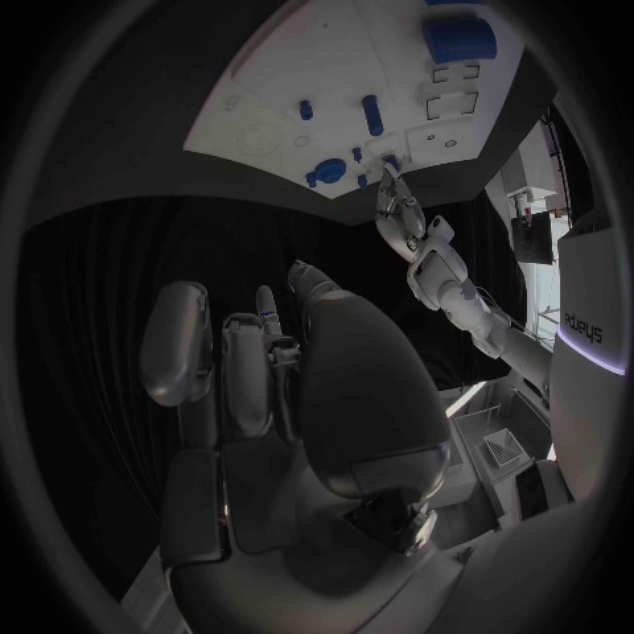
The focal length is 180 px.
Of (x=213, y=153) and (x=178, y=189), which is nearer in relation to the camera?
(x=213, y=153)

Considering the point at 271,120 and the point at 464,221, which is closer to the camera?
the point at 271,120

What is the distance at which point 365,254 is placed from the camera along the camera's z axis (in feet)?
3.177

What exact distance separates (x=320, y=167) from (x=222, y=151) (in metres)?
0.172

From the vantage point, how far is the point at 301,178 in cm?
31.8

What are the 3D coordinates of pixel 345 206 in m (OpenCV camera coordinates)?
(0.110, -0.299, 0.552)

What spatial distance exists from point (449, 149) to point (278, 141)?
0.308 metres

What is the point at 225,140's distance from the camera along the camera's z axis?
0.166 meters

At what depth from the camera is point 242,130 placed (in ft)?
0.523

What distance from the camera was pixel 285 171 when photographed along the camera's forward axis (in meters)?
0.279

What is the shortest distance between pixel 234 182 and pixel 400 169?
1.144ft

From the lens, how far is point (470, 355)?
1024 millimetres

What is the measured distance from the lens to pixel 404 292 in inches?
38.62

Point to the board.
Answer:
(332,81)

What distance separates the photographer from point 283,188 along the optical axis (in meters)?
0.353

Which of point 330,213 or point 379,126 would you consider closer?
point 379,126

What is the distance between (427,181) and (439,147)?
199mm

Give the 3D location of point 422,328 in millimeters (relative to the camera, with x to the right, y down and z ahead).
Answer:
(695, 59, 1004)
